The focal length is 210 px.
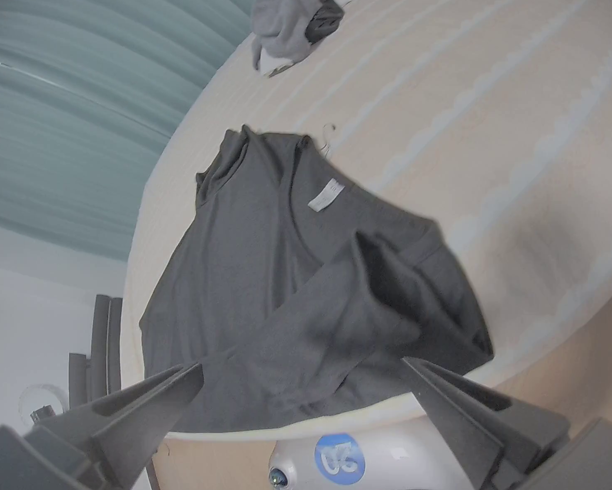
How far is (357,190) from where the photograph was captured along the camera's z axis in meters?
0.178

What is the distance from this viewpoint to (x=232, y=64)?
72.9 centimetres

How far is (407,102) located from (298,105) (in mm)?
163

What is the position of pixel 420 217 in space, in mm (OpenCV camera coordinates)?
(78, -19, 136)

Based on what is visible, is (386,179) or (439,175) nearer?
(439,175)

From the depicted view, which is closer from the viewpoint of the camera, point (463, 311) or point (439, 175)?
point (463, 311)

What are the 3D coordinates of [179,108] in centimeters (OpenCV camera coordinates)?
(-85.0, -94.7, 118.9)

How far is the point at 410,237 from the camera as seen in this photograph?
0.451ft

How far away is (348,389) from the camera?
126 mm

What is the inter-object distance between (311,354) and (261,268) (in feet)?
0.355

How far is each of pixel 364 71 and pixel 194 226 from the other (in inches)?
14.01

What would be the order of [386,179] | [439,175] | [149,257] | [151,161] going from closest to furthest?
[439,175] → [386,179] → [149,257] → [151,161]

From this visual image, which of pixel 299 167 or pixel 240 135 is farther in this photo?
pixel 240 135

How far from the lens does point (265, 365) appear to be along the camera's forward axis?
0.162m

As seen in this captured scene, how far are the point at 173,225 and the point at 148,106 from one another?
1.293 metres

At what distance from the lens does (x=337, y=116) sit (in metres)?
0.221

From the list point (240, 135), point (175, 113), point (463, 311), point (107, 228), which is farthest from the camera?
point (107, 228)

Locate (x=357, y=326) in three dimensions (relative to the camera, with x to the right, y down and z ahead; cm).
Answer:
(3.5, 5.3, 13.4)

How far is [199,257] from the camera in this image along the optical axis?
317mm

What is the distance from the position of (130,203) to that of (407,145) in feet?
7.188

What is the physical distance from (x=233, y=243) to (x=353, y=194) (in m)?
0.165

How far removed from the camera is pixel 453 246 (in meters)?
0.121

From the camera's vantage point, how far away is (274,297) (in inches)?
7.69
